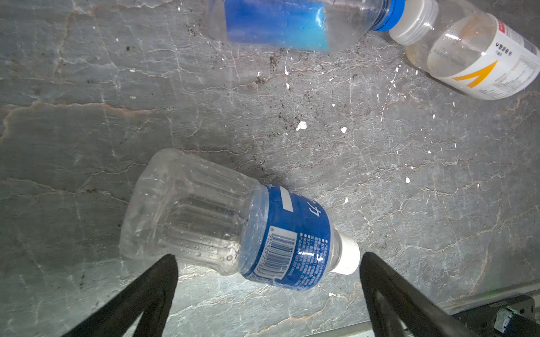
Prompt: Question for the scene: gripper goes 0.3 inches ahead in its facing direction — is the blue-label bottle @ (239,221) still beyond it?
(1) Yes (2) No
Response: 1

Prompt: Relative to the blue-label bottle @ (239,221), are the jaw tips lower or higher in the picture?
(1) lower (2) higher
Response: 1

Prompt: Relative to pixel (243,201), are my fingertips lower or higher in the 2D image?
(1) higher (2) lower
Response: 2

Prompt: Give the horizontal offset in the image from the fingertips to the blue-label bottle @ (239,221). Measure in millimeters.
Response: 17 millimeters left.

